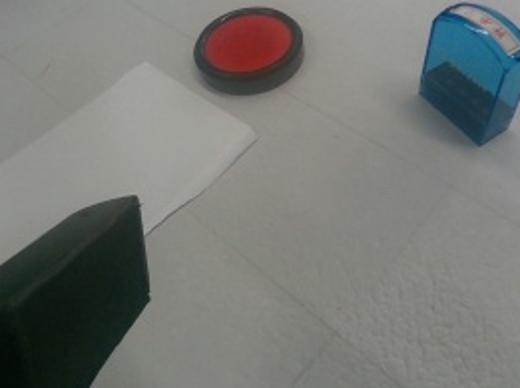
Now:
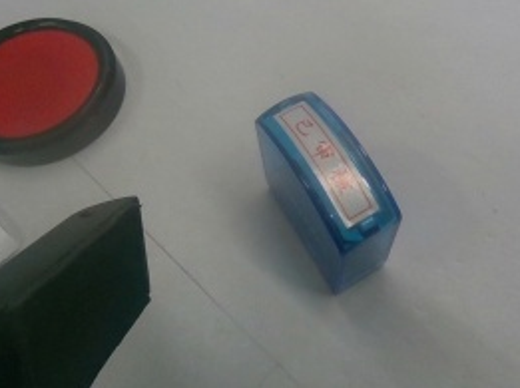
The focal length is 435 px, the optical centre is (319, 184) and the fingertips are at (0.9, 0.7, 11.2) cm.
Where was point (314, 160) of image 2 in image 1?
[481, 25]
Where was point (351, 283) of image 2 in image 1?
[489, 138]
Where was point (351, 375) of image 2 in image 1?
[502, 188]
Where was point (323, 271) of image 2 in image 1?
[469, 133]
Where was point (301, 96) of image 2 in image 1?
[460, 3]
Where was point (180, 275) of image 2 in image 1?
[370, 144]
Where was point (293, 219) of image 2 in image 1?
[441, 104]
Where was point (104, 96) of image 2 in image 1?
[297, 50]
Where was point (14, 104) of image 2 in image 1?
[242, 56]
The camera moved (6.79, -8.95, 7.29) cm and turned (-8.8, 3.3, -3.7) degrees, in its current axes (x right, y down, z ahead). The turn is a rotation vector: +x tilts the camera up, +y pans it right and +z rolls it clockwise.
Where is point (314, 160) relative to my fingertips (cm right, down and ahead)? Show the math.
In image 1: (481, 25)
Lens distortion: small
Corrected for the turn = (481, 25) rotated by (8.8, -3.3, 3.7) degrees = (476, -41)
Disparity in y = -41 − 160 = -201 px
Pixels from centre = -41 − 184 = -225 px
Depth = (focal length × move down − pixels from centre × move ahead) ÷ disparity = (435 × (-8.95) − (-225) × 7.29) ÷ (-201) = (-3893.25 − (-1640.25)) ÷ (-201) = -2253 ÷ (-201) = 11.2 cm
Right of the camera = (x − centre x) × depth ÷ focal length = (314 − 319) × 11.2 ÷ 435 = -0.1 cm
Down from the camera = (y − centre y) × depth ÷ focal length = (160 − 184) × 11.2 ÷ 435 = -0.6 cm
Offset = (right, down, depth) − fingertips = (-0.1, -0.6, 11.2) − (0.9, 0.7, 11.2) = (-1.0, -1.3, 0.0) cm
Would the fingertips close on that exact spot? maybe
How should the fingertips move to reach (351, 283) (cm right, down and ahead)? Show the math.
In image 1: (489, 138)
Lens distortion: small
Corrected for the turn = (489, 138) rotated by (8.8, -3.3, 3.7) degrees = (470, 81)
Disparity in y = 81 − 283 = -202 px
Pixels from centre = 81 − 184 = -103 px
Depth = (focal length × move down − pixels from centre × move ahead) ÷ disparity = (435 × (-8.95) − (-103) × 7.29) ÷ (-202) = (-3893.25 − (-750.87)) ÷ (-202) = -3142.38 ÷ (-202) = 15.6 cm
Right of the camera = (x − centre x) × depth ÷ focal length = (351 − 319) × 15.6 ÷ 435 = 1.1 cm
Down from the camera = (y − centre y) × depth ÷ focal length = (283 − 184) × 15.6 ÷ 435 = 3.6 cm
Offset = (right, down, depth) − fingertips = (1.1, 3.6, 15.6) − (0.9, 0.7, 11.2) = (0.2, 2.9, 4.4) cm
Would the fingertips close on that exact spot? no
